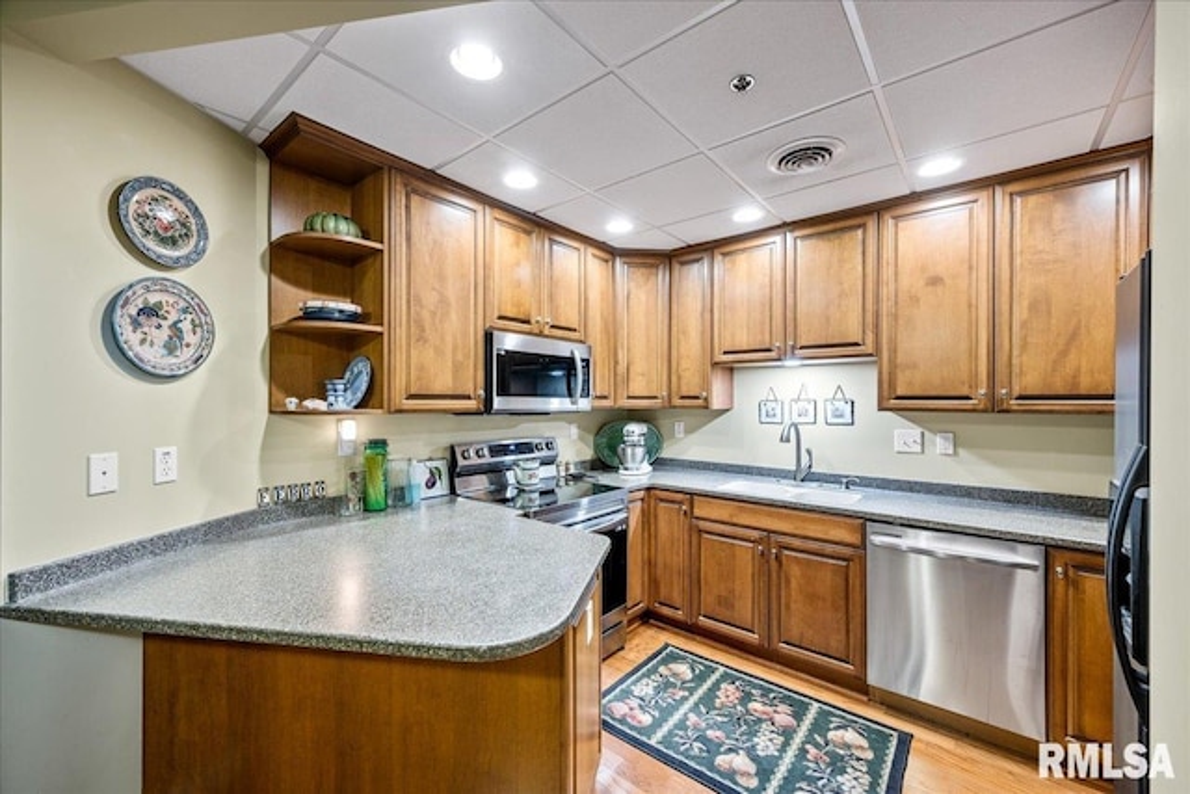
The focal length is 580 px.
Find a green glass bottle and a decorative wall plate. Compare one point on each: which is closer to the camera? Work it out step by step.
Green glass bottle: pixel (376, 475), depth: about 198.6 cm
Decorative wall plate: pixel (162, 326), depth: about 151.2 cm
Compare the depths: 151.2 < 198.6
Closer to the camera: decorative wall plate
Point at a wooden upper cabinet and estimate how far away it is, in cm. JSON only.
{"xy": [324, 261], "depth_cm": 192.7}
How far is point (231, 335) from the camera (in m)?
1.687
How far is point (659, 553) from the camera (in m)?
2.571
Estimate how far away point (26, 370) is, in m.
1.290
